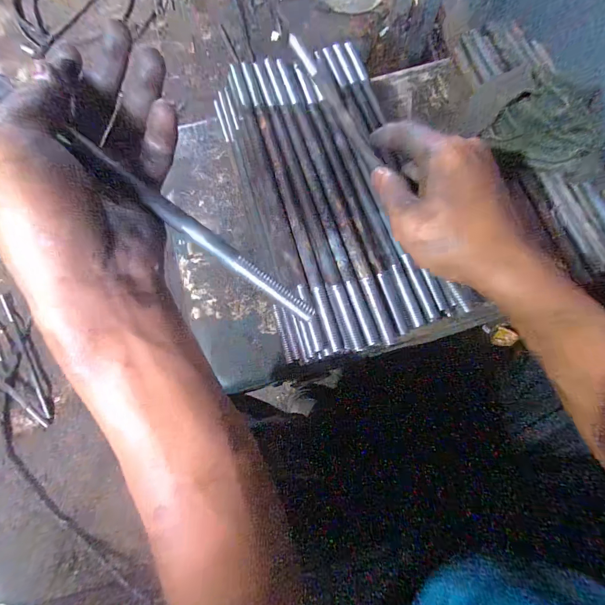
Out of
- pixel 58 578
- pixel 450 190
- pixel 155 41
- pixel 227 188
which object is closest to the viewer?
pixel 450 190

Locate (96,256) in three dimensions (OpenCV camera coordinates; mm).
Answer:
(-93, -21, 144)

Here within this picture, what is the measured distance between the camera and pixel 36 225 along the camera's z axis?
126 mm

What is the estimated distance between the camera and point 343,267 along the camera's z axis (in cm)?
27.3

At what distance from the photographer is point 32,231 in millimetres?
127

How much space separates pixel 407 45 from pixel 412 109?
658 mm

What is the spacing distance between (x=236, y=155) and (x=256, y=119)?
0.043m

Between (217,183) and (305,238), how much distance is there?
5.71 inches

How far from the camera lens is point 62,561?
0.625 m

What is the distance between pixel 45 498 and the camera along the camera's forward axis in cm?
63.7

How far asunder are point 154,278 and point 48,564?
801 mm

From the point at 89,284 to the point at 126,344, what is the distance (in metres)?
0.033

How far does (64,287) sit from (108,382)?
52mm

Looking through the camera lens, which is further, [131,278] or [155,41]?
[155,41]

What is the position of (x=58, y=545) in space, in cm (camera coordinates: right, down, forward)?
(-48.2, 48.0, 62.7)

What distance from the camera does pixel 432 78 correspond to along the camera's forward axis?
0.383 meters

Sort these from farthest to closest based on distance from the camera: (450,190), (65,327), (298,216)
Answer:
(298,216)
(450,190)
(65,327)

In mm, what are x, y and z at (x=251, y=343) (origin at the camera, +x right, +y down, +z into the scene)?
(-50, 41, 311)

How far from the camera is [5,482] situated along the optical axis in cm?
65.8

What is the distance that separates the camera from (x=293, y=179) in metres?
0.293

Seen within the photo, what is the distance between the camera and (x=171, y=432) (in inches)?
6.92

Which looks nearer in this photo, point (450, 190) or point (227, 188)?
point (450, 190)

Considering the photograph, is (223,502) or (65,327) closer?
(65,327)
